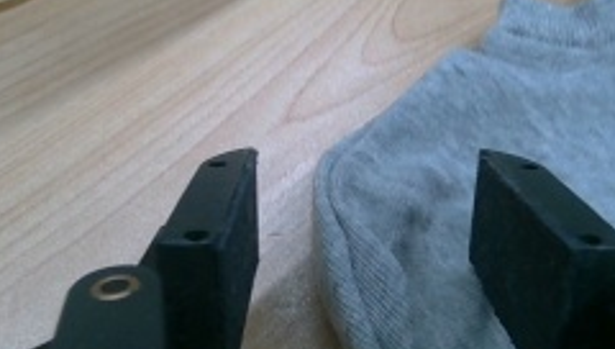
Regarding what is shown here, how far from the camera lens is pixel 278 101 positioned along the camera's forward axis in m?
0.15

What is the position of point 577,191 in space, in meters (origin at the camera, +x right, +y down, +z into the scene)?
(0.057, 0.004, 0.117)

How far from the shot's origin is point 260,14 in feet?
0.55

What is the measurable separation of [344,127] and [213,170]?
0.06 m

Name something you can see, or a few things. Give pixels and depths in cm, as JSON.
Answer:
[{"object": "sock", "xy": [567, 147], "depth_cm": 12.6}]

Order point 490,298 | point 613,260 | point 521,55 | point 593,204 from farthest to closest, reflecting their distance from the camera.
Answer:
point 521,55
point 593,204
point 490,298
point 613,260

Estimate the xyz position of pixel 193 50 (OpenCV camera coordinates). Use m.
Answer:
(-0.032, -0.035, 0.156)

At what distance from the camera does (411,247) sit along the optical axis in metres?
0.10

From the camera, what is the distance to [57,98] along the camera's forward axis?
0.14 m

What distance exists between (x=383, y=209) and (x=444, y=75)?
0.04m

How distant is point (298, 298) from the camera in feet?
0.37

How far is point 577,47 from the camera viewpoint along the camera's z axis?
148 millimetres

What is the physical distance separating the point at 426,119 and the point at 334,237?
0.04 metres

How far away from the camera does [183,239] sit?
7.1cm

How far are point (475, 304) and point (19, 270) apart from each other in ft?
0.30

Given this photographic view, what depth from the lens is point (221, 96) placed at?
147 mm

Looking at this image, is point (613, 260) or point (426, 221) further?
point (426, 221)

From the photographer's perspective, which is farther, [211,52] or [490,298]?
[211,52]
